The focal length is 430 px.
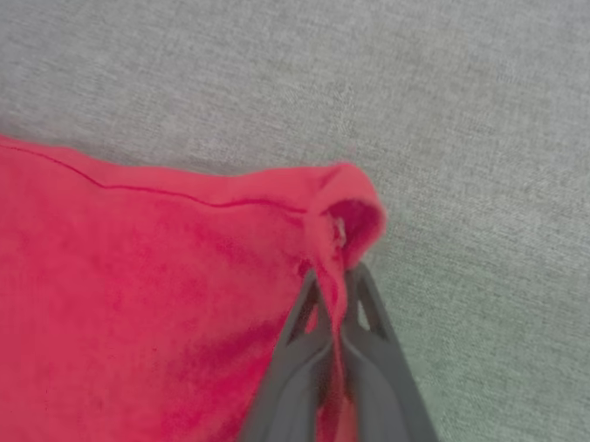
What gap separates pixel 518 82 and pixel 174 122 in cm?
13.7

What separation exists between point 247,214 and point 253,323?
0.113ft

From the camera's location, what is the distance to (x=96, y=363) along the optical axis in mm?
140

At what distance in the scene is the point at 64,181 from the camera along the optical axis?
150 millimetres

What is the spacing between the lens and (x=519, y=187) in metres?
0.156

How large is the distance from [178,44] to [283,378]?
0.147 metres

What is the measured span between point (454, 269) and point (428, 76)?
0.254ft

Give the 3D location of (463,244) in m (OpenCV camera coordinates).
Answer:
(0.061, 0.009, 0.152)

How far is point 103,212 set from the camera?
0.484ft

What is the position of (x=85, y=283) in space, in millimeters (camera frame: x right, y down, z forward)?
(-66, 20, 144)

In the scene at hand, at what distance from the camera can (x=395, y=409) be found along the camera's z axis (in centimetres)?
6.5

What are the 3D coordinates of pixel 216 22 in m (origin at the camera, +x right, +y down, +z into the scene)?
(-0.032, -0.081, 0.176)

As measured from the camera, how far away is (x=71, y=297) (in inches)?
5.66

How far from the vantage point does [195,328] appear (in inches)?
5.52

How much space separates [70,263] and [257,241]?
6.1 centimetres

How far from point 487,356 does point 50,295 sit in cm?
14.5

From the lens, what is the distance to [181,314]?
0.141m

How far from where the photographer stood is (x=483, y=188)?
156 millimetres
